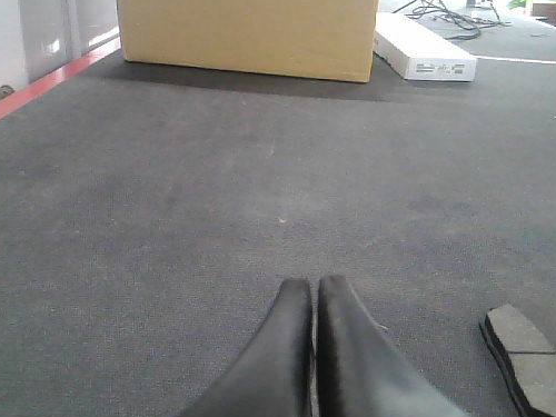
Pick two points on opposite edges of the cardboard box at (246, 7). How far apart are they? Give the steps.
Actual span ≈ 45.1 cm
Edges: (118, 7), (376, 7)
Apparent span = 376 - 118 = 258 px
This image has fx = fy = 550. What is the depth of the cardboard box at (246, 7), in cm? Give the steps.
Distance = focal length · actual span / apparent span = 550 · 45.1 / 258 = 96.1 cm
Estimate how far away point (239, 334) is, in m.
0.364
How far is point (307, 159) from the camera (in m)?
0.653
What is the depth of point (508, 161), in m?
0.690
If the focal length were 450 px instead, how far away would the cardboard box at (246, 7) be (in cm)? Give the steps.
Distance = focal length · actual span / apparent span = 450 · 45.1 / 258 = 78.7 cm
